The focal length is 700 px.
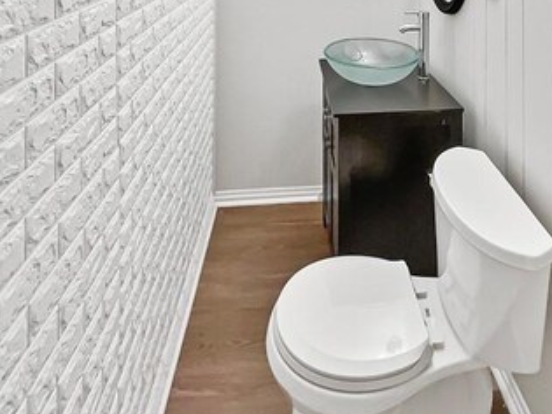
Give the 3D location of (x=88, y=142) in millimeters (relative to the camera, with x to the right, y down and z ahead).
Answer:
(-371, -131, 1425)

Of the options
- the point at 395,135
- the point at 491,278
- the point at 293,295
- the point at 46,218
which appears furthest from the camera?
the point at 395,135

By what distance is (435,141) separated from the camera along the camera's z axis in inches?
99.9

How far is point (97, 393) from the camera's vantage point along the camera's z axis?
1.57 metres

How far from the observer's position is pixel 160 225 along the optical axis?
2255 millimetres

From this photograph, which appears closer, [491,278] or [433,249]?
[491,278]

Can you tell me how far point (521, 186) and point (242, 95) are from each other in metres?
2.10

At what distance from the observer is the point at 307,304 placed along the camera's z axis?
1.89 m

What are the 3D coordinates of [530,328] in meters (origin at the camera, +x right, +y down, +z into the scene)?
(0.60, 0.28, 1.63)

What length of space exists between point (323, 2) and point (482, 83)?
1559mm

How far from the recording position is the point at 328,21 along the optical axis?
3.71 m

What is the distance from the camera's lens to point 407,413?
185 cm

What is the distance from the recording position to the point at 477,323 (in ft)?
5.50

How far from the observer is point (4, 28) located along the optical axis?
3.24 ft

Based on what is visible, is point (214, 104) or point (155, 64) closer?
point (155, 64)

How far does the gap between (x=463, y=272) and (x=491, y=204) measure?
0.65 ft

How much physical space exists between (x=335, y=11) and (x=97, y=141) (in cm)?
250

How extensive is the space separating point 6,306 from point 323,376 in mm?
813

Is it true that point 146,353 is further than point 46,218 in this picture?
Yes

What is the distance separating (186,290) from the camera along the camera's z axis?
9.30 feet

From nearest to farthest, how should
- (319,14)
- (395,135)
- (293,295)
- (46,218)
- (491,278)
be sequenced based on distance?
(46,218) < (491,278) < (293,295) < (395,135) < (319,14)

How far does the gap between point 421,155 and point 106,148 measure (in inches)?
53.8

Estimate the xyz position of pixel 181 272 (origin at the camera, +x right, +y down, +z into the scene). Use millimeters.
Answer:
(-351, 240, 2716)
